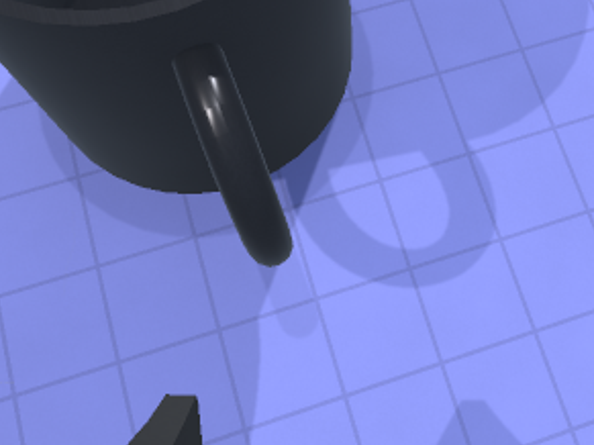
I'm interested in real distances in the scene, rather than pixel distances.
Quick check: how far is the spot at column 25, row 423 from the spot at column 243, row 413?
5.4 cm

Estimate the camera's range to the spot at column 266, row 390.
23.7 cm

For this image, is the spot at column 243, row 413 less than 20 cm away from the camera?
nope

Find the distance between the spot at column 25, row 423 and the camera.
24.1 cm

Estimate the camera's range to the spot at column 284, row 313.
24.2 cm

